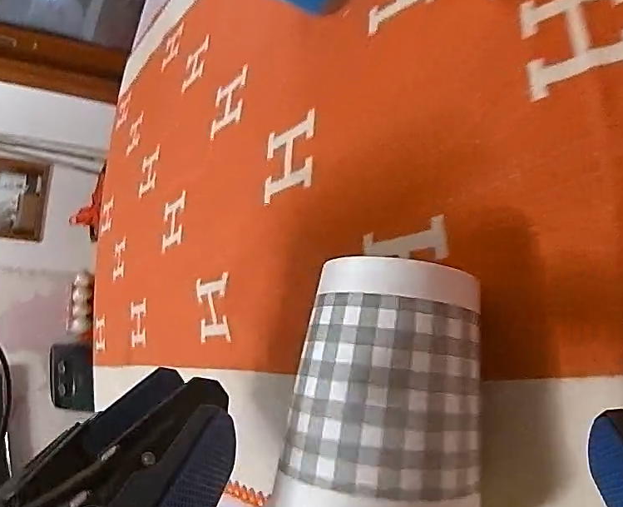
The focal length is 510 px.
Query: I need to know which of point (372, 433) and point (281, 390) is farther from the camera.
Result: Point (281, 390)
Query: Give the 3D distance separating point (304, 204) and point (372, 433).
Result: 15.6 centimetres
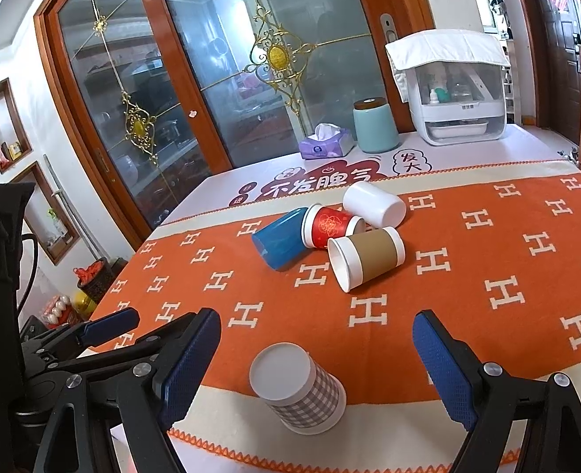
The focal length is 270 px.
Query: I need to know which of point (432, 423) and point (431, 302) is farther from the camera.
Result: Point (431, 302)
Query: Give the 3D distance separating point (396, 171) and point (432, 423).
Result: 51.4 centimetres
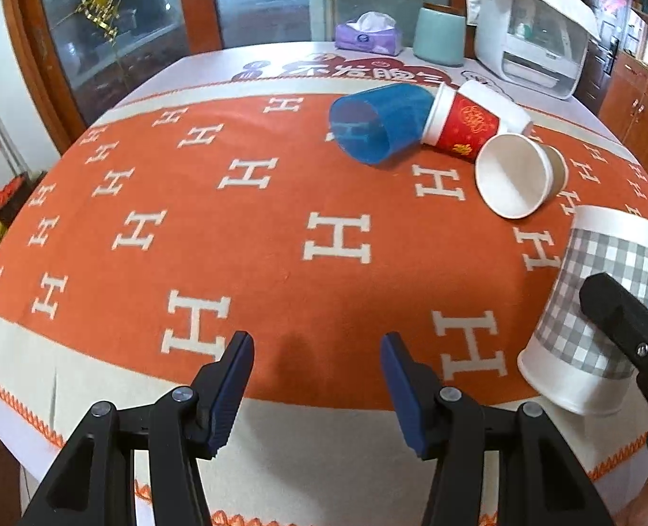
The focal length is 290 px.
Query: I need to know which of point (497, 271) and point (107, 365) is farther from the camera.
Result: Point (497, 271)
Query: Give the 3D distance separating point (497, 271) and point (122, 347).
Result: 27.1 centimetres
